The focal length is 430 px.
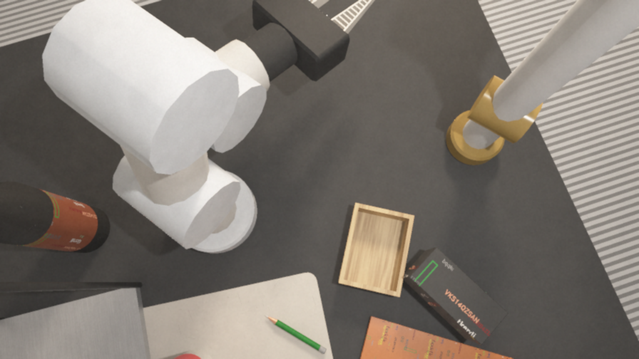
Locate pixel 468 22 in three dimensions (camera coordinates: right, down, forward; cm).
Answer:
(27.0, -28.5, 78.4)

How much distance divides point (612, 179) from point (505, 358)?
960mm

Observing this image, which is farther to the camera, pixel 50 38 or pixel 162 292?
pixel 162 292

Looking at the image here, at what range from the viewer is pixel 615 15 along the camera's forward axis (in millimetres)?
338

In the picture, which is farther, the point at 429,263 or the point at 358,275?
the point at 358,275

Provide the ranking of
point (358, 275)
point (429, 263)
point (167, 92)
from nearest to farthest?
point (167, 92) < point (429, 263) < point (358, 275)

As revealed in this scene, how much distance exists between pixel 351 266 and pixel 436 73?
0.37 metres

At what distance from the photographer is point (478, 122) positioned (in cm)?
60.2

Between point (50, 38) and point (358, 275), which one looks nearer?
point (50, 38)

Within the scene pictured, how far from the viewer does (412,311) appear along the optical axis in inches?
26.35

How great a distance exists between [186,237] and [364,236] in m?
0.31

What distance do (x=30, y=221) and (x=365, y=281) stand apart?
46.2 cm

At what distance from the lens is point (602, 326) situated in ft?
2.17

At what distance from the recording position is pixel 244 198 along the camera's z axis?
2.228 ft

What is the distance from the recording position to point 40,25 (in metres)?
1.48

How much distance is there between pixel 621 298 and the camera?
124.2 cm

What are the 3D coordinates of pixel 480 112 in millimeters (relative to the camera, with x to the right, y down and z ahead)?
(216, -91, 582)

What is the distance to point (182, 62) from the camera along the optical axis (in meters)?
0.31

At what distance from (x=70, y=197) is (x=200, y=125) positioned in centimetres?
49.5

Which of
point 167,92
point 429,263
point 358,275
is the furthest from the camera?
point 358,275

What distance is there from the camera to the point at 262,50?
546 millimetres

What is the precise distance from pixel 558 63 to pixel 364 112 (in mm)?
361

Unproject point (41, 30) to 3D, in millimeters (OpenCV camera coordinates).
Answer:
(-949, -507, 1472)
